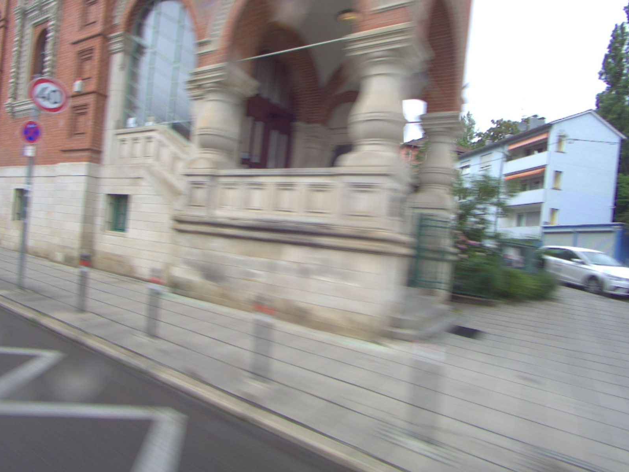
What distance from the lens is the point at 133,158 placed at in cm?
971

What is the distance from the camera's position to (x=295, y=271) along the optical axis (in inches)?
253

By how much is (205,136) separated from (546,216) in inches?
1162

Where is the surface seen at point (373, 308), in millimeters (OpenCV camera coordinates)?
(853, 1017, 5647)

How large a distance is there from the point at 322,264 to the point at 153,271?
183 inches

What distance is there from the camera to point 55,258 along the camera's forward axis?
10.5 m

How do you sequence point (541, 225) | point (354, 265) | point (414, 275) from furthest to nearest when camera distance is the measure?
point (541, 225) > point (414, 275) > point (354, 265)

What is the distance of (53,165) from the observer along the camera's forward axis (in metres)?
11.2

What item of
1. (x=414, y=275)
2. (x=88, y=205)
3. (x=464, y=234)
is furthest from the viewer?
(x=464, y=234)

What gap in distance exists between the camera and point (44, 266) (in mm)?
9821

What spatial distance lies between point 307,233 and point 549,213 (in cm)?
2960

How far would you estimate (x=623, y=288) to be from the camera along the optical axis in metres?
12.5

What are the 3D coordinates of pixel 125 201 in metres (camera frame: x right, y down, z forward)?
(-4.85, -0.83, 9.88)

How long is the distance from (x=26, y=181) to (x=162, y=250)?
21.9 ft

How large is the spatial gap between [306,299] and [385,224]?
5.68 ft

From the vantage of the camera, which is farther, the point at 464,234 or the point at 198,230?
the point at 464,234

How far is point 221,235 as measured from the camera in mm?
7214

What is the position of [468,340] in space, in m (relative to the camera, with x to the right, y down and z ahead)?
(2.54, 1.67, 6.43)

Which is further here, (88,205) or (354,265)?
(88,205)

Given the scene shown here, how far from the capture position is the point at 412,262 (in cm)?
843

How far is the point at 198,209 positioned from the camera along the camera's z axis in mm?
7747

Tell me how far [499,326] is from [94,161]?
10.4m

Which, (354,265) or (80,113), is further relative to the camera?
(80,113)
